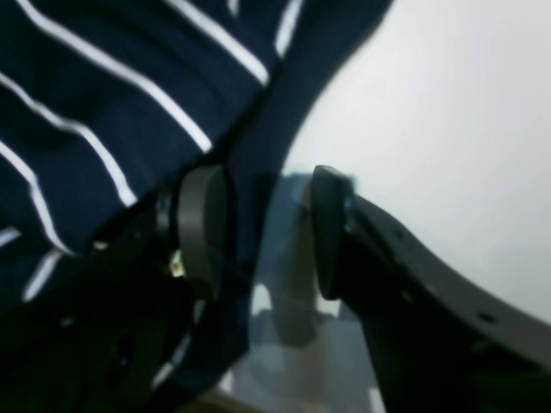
Depth to the spot at pixel (357, 67), please.
Answer: Looks like 0.127 m.
Are the camera and the spot at pixel (234, 75) separated by more than 0.06 m?
Answer: Yep.
What's the camera's distance to the spot at pixel (310, 58)?
Answer: 0.127 m.
